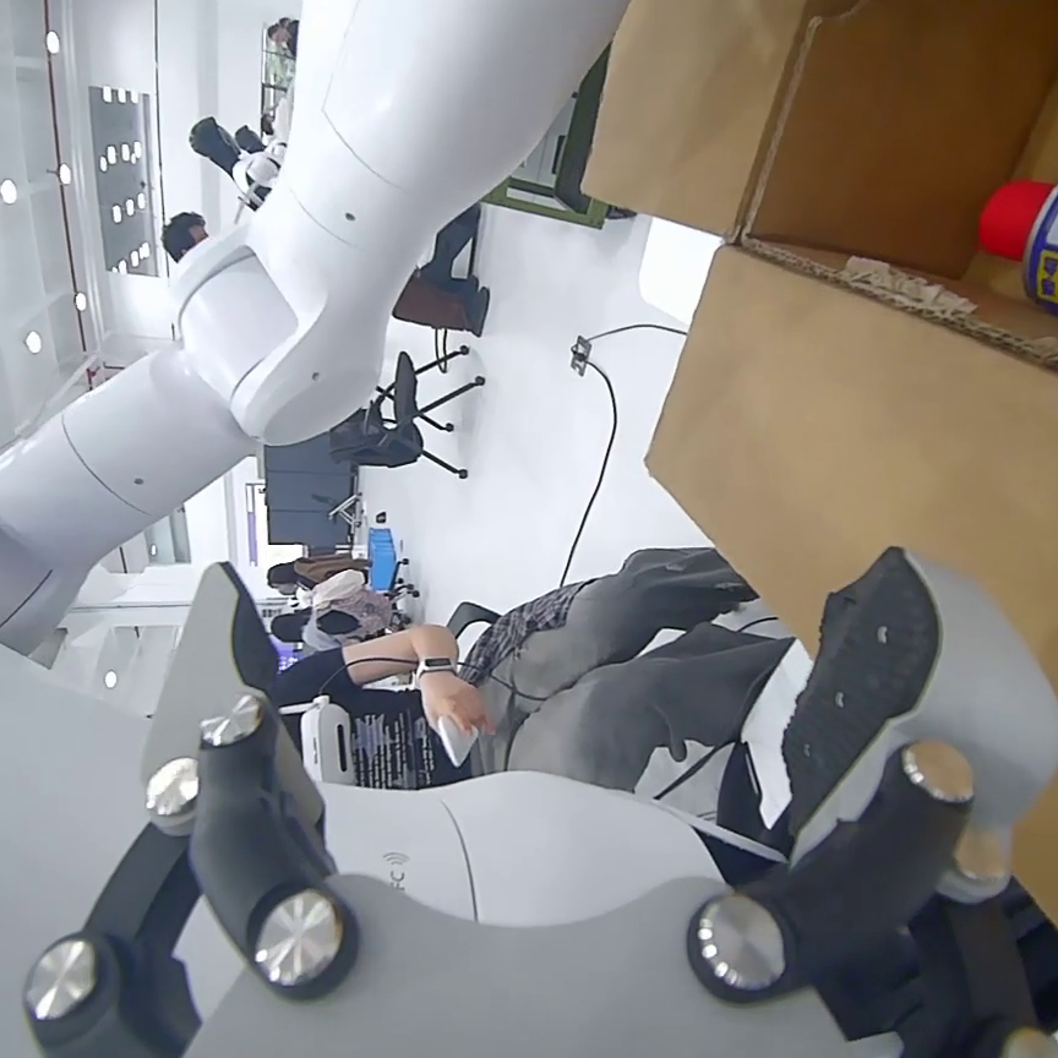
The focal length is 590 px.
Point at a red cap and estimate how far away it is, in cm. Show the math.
Pixel: (1005, 224)
Opposite edges: (995, 253), (1026, 180)
Size in pixels = sqrt((1026 - 995)^2 + (253 - 180)^2) = 79 px
True size ≈ 3.2 cm
Depth = focal length * true size / size in pixels = 590 * 3.2 / 79 = 23.9 cm
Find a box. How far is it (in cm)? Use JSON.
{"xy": [816, 94], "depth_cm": 23.6}
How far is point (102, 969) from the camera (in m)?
0.062
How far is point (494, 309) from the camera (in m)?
3.109
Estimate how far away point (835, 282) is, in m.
0.210
